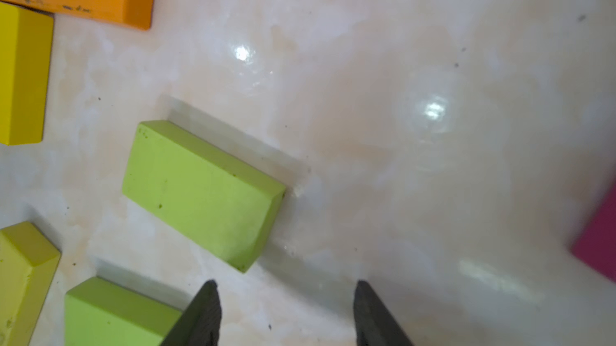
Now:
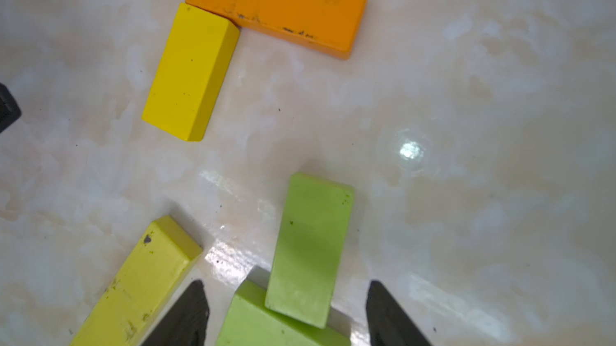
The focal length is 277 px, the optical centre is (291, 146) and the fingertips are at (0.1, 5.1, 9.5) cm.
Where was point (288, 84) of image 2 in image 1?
[103, 68]
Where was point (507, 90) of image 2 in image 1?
[313, 37]
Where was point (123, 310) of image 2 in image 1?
out of view
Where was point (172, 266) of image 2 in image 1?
[20, 272]
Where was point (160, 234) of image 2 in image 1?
[6, 242]
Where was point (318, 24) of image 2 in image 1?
out of view
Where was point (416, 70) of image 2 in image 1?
[216, 30]
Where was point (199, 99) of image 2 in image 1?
[9, 99]
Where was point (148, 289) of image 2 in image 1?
[6, 296]
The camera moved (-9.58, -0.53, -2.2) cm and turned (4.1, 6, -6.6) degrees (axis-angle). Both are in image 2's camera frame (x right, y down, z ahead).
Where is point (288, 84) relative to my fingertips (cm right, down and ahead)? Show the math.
Match in image 1: (103, 68)
Lens distortion: small
Corrected for the turn = (103, 68) rotated by (-4.1, -6, 6.6) degrees = (72, 60)
Disparity in x = 72 - 288 = -216 px
Pixels from centre = 72 - 291 = -219 px
Depth = (focal length * move right - pixels from centre * move ahead) / disparity = (277 * (-9.58) - (-219) * (-2.2)) / (-216) = (-2653.66 - 481.8) / (-216) = -3135.46 / (-216) = 14.5 cm
Right of the camera ~ -0.1 cm
Down from the camera ~ -3.1 cm
From the fingertips = (right, down, depth) - fingertips = (-0.1, -3.1, 14.5) - (0.1, 5.1, 9.5) = (-0.2, -8.2, 5.0) cm
Between the fingers? no
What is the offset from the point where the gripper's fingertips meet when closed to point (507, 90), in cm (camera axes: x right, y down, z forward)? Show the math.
Match in image 1: (313, 37)
Lens distortion: small
Corrected for the turn = (313, 37) rotated by (-4.1, -6, 6.6) degrees = (295, 61)
Disparity in x = 295 - 507 = -212 px
Pixels from centre = 295 - 291 = 4 px
Depth = (focal length * move right - pixels from centre * move ahead) / disparity = (277 * (-9.58) - 4 * (-2.2)) / (-212) = (-2653.66 - (-8.8)) / (-212) = -2644.86 / (-212) = 12.5 cm
Right of the camera = (x - centre x) * depth / focal length = (507 - 291) * 12.5 / 277 = 9.7 cm
Down from the camera = (y - centre y) * depth / focal length = (90 - 146) * 12.5 / 277 = -2.5 cm
From the fingertips = (right, down, depth) - fingertips = (9.7, -2.5, 12.5) - (0.1, 5.1, 9.5) = (9.6, -7.6, 3.0) cm
Between the fingers? no
